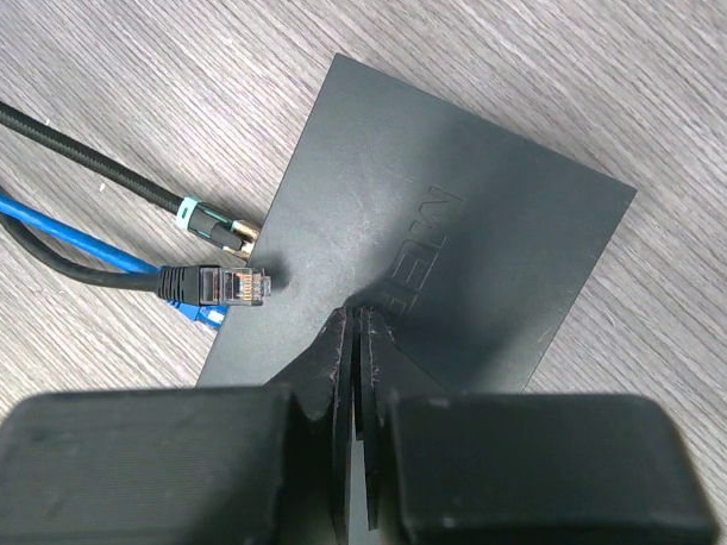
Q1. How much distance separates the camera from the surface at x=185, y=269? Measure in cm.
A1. It's roughly 15.7 centimeters from the lens.

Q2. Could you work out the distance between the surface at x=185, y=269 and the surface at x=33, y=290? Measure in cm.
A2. roughly 9.4 centimeters

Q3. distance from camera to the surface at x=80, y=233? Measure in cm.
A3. Approximately 17.3 centimeters.

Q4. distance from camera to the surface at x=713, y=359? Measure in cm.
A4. 16.0 centimeters.

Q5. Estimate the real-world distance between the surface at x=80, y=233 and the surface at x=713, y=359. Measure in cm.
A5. Roughly 23.2 centimeters in a straight line.

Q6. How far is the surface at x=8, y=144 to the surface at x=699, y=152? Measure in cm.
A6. I'd say 26.3 centimeters.

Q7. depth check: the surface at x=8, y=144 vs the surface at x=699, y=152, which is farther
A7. The surface at x=8, y=144 is further.

